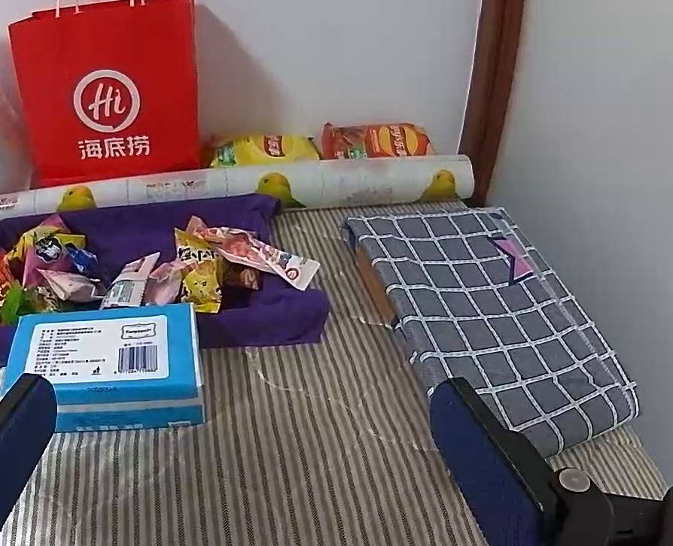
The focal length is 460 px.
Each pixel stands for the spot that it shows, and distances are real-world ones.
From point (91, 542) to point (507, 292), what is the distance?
46.0 centimetres

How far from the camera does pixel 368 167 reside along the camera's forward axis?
2.008 feet

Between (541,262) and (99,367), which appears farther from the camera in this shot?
(541,262)

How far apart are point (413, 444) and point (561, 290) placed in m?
0.265

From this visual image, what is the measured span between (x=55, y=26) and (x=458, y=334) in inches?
21.57

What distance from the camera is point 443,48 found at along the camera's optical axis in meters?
0.692

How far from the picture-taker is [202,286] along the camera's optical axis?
40.2 centimetres

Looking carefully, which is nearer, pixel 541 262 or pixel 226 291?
pixel 226 291

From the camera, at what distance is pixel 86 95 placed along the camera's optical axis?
470 mm

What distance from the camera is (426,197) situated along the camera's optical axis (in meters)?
0.649

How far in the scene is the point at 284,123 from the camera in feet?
2.298

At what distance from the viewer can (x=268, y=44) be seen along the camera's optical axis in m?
0.614

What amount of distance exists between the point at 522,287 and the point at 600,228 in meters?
0.190

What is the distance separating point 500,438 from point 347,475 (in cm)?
27.1

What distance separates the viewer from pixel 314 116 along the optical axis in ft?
2.318

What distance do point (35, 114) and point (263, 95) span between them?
33.9 cm

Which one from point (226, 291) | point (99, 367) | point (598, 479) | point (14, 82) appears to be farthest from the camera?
point (14, 82)

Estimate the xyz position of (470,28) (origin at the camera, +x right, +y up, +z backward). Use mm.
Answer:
(243, 398, -680)

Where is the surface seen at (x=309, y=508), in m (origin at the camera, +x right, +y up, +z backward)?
(-0.013, -0.171, -0.305)

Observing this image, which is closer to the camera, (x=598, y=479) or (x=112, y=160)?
(x=598, y=479)

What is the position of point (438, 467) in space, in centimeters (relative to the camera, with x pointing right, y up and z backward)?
(8.7, -15.4, -34.3)

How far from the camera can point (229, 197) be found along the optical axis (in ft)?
1.808

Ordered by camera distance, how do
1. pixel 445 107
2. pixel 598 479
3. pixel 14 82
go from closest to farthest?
pixel 598 479, pixel 14 82, pixel 445 107
